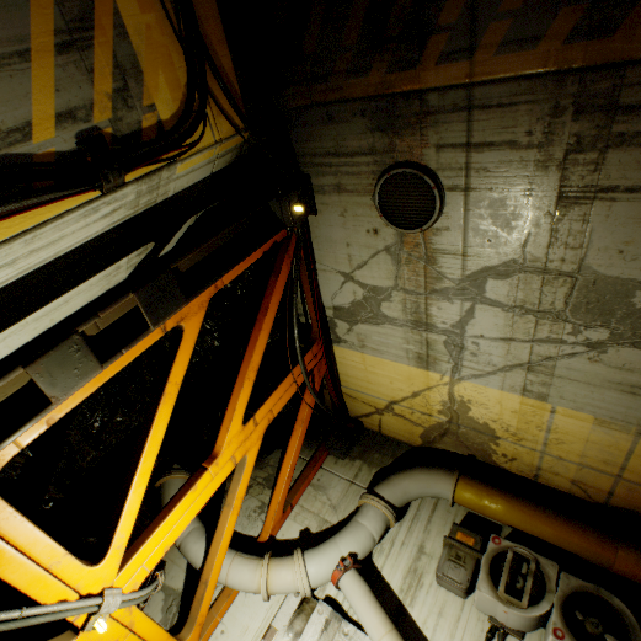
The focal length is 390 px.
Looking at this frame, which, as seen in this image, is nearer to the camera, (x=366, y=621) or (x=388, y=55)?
(x=388, y=55)

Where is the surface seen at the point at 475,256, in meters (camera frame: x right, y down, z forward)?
(1.76, -0.74, 4.64)

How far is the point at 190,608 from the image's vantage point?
5985 mm

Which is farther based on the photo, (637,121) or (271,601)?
(271,601)

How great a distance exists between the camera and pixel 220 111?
3.93m

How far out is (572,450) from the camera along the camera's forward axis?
562 cm

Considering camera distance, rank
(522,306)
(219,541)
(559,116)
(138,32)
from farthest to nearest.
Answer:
(219,541) > (522,306) > (559,116) > (138,32)

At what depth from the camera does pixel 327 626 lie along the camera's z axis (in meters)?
5.24

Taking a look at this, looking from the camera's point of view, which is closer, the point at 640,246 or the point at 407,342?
the point at 640,246

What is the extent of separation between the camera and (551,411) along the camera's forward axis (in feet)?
17.7

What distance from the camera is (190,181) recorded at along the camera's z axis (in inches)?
162

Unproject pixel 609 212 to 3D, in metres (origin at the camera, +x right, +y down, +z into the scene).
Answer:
(2.60, -0.98, 3.73)

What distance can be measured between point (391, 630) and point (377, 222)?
16.8 ft

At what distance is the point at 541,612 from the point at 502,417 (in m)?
2.32

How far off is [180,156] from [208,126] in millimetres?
498

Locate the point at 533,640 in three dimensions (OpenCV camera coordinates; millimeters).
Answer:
(2678, 4048, 5147)

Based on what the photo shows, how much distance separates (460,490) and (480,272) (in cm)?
349

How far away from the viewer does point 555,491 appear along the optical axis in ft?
20.6

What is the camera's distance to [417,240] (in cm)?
490

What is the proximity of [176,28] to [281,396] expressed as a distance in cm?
458

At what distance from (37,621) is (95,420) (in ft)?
7.78

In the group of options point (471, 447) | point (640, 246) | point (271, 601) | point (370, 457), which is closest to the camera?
point (640, 246)

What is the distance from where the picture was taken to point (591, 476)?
573 centimetres
